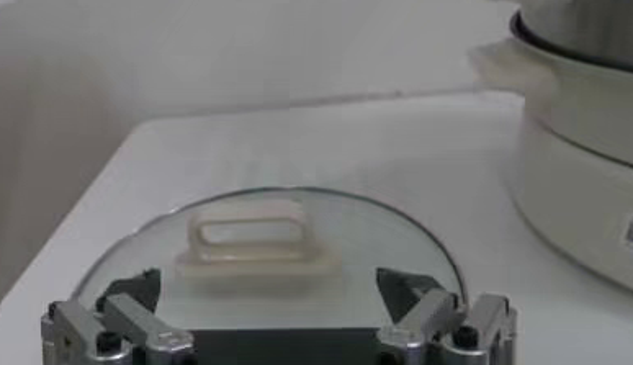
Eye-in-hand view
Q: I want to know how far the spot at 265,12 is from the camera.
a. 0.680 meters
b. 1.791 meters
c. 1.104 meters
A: a
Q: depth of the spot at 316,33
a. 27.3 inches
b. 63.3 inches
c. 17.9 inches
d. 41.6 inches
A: a
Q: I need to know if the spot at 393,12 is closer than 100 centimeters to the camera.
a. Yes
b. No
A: a
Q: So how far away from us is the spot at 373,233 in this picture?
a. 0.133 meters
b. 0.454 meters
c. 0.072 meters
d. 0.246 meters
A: b
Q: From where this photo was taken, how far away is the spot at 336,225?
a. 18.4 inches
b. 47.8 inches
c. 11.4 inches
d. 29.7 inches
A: a
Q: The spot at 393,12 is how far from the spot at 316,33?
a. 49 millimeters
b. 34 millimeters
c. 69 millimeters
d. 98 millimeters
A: d
